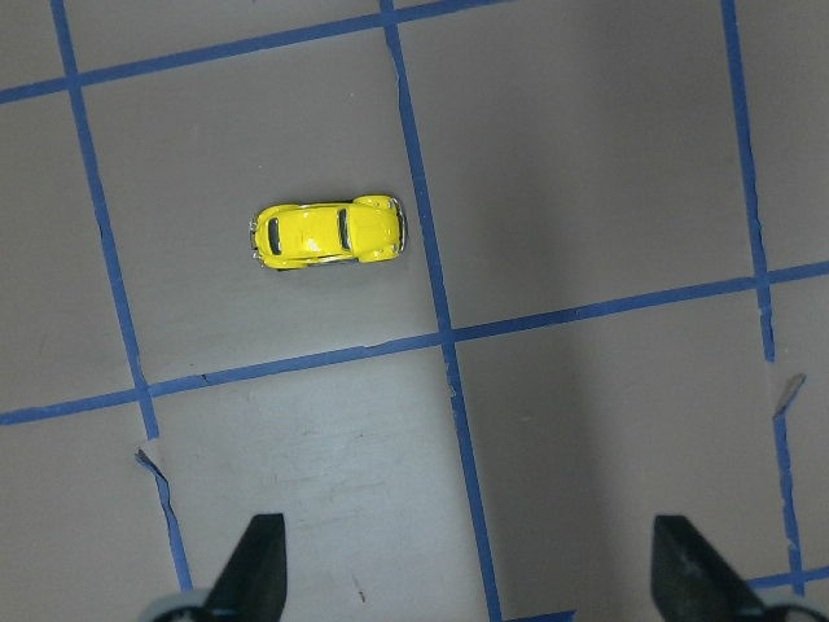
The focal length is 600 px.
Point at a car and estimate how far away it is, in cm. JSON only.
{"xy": [327, 233], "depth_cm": 42.1}
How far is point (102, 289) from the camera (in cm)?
46.1
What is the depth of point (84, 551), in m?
0.483
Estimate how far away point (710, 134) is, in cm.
44.0
